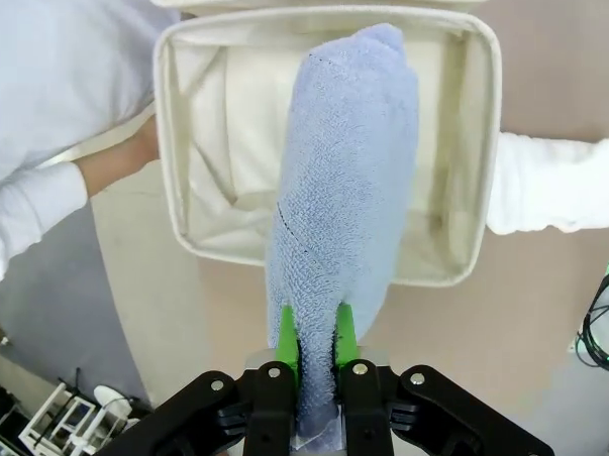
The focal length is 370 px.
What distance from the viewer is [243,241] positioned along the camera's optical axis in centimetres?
36.1

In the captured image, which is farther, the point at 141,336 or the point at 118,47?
the point at 141,336

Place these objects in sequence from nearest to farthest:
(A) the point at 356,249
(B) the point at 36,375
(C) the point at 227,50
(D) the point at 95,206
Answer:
(A) the point at 356,249 < (C) the point at 227,50 < (D) the point at 95,206 < (B) the point at 36,375

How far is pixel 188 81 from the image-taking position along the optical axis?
1.085 ft

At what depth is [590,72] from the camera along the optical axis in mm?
300

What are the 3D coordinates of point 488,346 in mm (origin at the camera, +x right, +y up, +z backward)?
(277, -178, -485)

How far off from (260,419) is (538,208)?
0.335m

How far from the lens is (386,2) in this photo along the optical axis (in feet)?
0.731

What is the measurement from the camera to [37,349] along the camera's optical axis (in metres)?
2.427

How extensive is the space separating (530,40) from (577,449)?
3078 mm

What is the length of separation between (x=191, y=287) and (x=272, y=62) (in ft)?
4.867

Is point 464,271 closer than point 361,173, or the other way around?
point 361,173

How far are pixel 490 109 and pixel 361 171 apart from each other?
0.486 feet

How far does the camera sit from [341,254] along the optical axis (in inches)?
5.84

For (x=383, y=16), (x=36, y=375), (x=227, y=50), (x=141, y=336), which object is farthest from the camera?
(x=36, y=375)

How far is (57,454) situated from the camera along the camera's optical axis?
6.111ft

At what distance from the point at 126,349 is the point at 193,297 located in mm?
824

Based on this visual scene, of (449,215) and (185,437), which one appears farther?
(449,215)

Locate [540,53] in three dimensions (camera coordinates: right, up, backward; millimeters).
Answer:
(257, 191, -309)

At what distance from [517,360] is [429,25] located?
50.5 cm

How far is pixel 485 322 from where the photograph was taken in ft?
1.531

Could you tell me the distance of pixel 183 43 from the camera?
0.938 feet

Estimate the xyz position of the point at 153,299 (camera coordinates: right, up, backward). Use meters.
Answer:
(-0.792, -0.370, -1.781)
